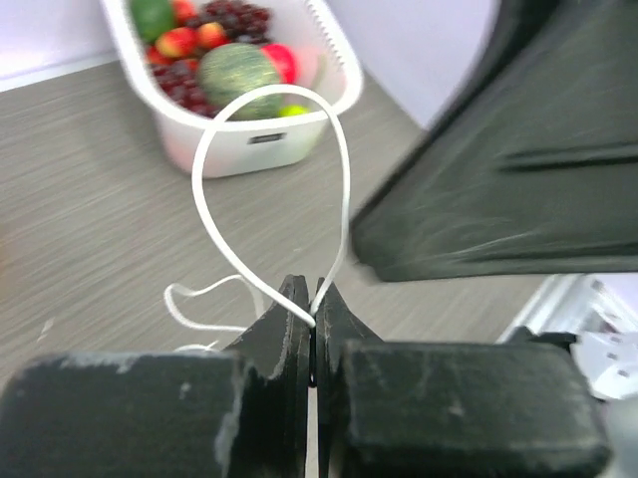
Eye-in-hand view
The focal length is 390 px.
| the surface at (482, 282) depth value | 24.7 inches |
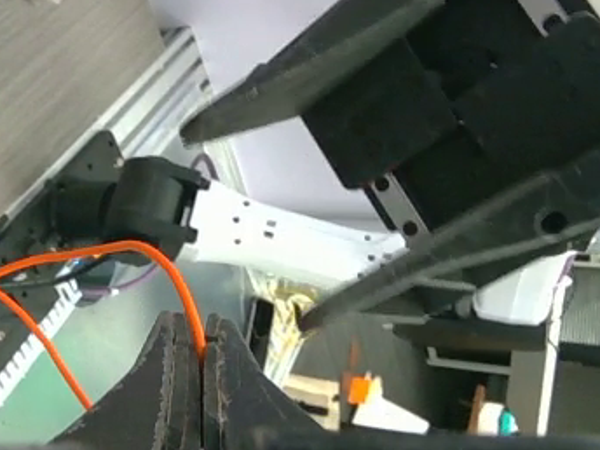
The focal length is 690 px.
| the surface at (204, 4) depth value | 31.5 inches |
